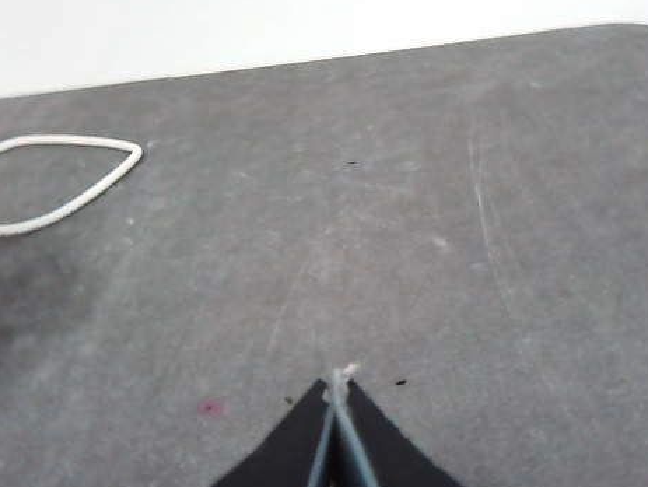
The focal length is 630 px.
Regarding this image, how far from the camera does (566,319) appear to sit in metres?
0.313

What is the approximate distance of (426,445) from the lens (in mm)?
257

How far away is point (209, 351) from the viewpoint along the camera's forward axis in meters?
0.322

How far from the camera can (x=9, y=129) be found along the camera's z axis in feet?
2.119

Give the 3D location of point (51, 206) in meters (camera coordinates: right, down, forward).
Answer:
(-0.206, -0.028, 0.488)

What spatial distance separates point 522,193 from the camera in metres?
0.424

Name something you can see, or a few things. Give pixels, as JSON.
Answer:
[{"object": "white power cord", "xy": [17, 189]}]

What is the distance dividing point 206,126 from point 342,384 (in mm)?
506

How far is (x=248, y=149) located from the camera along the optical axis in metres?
0.542

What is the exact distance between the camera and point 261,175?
0.496 meters

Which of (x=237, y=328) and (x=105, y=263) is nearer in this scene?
(x=237, y=328)

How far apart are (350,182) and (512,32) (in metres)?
0.367

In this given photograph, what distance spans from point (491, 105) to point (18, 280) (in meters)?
0.403

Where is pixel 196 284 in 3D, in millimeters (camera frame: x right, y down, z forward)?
(-76, 25, 377)

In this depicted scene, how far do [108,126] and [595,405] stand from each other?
0.513 m

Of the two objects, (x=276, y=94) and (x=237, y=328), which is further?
(x=276, y=94)

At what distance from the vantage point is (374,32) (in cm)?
70.9

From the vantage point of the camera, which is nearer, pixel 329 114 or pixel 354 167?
pixel 354 167
